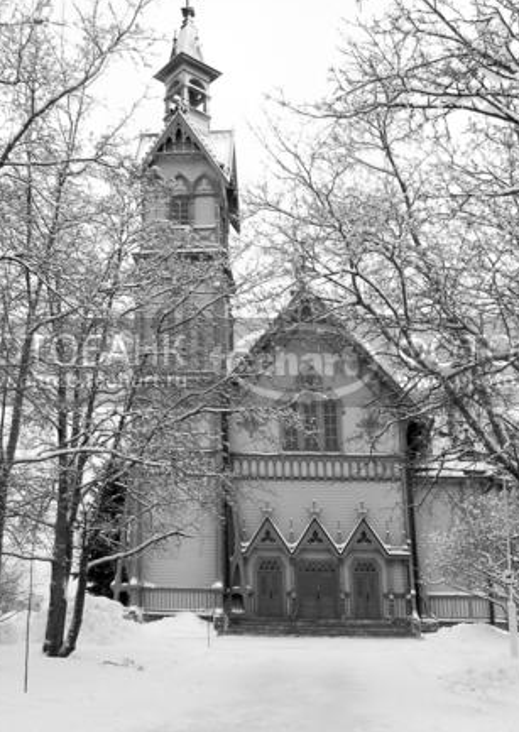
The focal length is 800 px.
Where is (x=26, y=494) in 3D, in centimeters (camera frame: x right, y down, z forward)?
(-411, 227, 1433)

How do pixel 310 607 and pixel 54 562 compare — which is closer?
pixel 54 562

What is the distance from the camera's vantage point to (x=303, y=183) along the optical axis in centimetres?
1319

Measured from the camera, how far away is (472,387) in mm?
11421

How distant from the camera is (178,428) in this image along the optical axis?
17.4 m

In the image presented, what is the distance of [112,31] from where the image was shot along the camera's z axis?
10.6 meters

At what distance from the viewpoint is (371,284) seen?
12.0 metres

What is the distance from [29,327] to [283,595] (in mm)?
21084

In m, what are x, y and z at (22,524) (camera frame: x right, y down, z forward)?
(-4.41, 2.96, 15.16)

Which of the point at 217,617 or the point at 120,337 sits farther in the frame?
the point at 217,617

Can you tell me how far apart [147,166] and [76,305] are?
14.3 ft

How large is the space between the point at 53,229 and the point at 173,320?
24.7 ft

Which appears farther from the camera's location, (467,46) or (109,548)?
(109,548)

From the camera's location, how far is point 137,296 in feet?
53.6

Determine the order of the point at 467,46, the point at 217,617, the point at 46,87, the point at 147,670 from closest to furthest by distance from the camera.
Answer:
the point at 467,46
the point at 46,87
the point at 147,670
the point at 217,617

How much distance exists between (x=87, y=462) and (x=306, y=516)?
15987mm

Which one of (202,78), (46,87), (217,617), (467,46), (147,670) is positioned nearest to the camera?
(467,46)

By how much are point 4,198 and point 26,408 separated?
7114 millimetres

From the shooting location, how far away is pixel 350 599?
31019 millimetres

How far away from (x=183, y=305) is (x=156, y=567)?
15.5 metres

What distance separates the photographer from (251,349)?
29677 mm

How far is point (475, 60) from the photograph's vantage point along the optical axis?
5797 mm

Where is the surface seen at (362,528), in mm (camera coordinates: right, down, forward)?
(4061, 6383, 31406)
